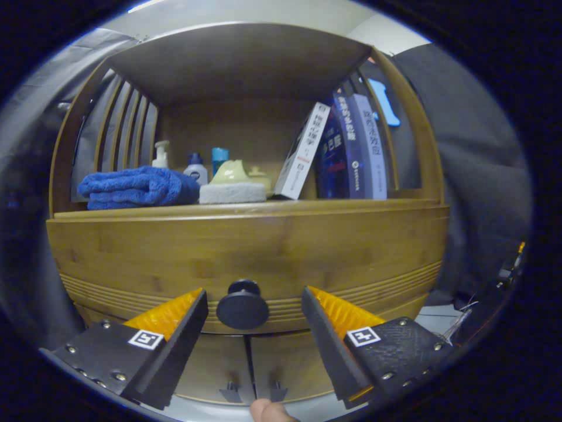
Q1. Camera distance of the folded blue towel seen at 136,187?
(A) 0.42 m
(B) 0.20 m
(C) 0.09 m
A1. (B)

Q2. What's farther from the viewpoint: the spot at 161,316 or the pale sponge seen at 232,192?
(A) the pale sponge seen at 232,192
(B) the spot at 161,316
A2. (A)

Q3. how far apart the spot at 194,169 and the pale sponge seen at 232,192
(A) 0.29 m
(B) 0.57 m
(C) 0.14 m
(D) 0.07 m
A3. (A)

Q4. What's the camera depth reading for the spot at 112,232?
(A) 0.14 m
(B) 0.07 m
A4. (A)

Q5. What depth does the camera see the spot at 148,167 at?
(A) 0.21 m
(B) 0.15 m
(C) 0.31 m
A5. (A)

